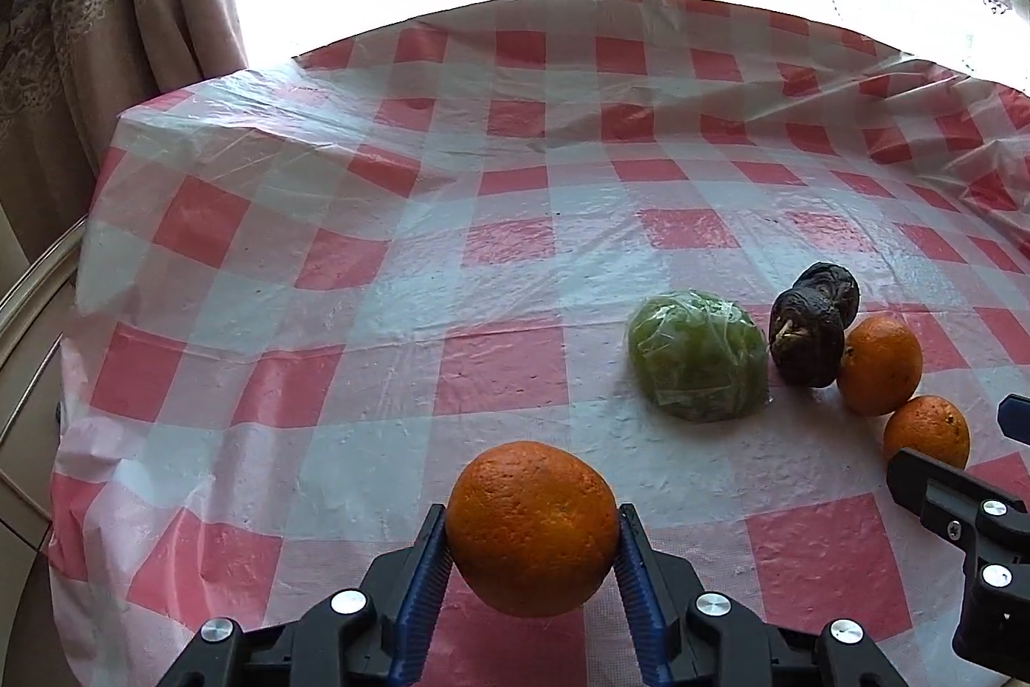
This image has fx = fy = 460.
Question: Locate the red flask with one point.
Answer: not in this picture

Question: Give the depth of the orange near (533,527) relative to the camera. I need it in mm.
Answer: 95 mm

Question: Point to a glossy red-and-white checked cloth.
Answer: (503,271)

